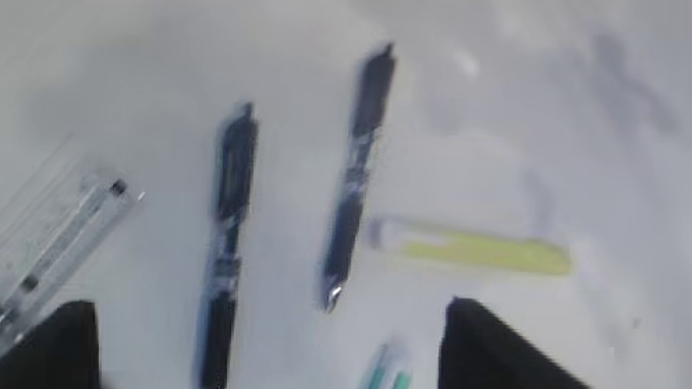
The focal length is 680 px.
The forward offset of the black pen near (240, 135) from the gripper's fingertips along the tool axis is twenty-one centimetres.
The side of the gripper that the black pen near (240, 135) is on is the left.
